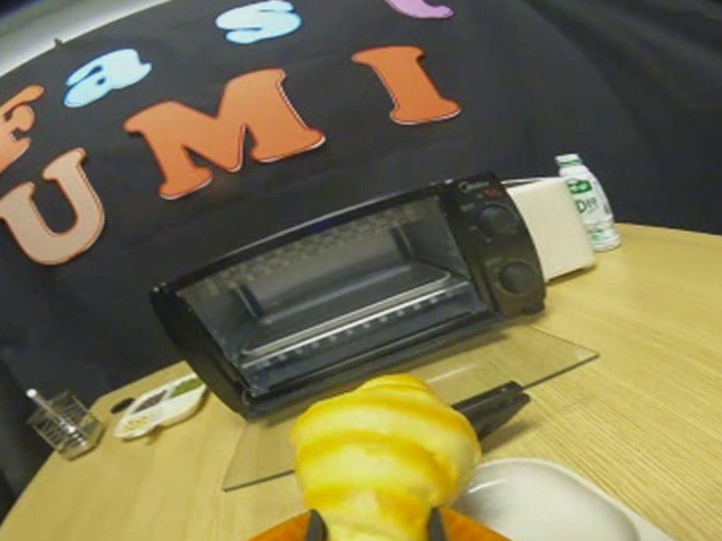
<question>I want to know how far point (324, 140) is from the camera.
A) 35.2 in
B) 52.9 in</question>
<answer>A)</answer>
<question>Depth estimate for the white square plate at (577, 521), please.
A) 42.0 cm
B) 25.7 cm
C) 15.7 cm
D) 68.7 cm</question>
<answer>C)</answer>
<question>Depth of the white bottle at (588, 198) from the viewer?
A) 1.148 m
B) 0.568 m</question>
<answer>B)</answer>
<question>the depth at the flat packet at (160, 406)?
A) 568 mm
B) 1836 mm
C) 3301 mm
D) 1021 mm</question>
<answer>A)</answer>
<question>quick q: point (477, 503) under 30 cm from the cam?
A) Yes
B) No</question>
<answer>A)</answer>
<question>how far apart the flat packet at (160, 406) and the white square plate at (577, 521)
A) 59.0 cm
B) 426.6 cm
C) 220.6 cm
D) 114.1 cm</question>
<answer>A)</answer>
